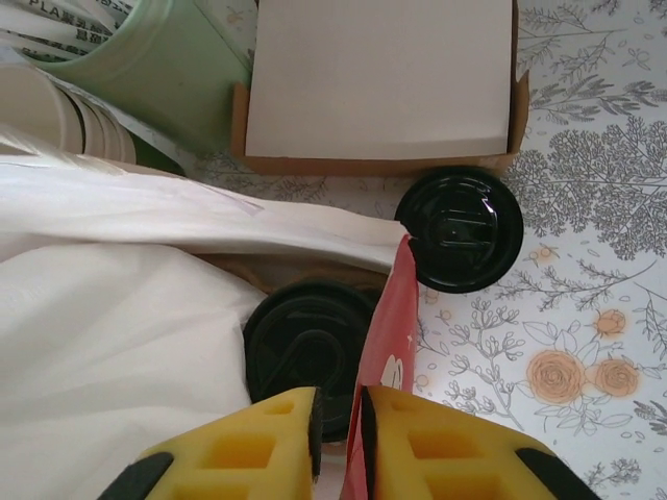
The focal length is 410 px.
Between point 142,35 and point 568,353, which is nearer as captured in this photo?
point 142,35

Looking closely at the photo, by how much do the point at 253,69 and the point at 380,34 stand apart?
0.345ft

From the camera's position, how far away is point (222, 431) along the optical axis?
7.0 centimetres

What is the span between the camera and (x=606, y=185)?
0.304 meters

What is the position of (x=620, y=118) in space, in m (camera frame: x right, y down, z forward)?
(0.216, -0.100, 0.306)

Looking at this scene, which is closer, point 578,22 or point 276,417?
point 276,417

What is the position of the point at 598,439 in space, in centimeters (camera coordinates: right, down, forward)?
(18.9, 13.7, 29.1)

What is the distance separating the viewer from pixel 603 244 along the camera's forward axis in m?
0.301

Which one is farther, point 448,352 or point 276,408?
point 448,352

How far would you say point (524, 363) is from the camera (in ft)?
1.003

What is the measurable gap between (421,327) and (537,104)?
0.654 ft

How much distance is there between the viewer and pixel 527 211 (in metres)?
0.314

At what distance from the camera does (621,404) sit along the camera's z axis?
0.290 m

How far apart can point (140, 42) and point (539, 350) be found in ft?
1.107

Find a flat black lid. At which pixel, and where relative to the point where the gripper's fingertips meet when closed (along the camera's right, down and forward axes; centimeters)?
(460, 228), offset (9.1, -5.1, 21.2)

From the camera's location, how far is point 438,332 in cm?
32.1

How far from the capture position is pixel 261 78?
327 mm

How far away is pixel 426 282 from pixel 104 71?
0.810ft
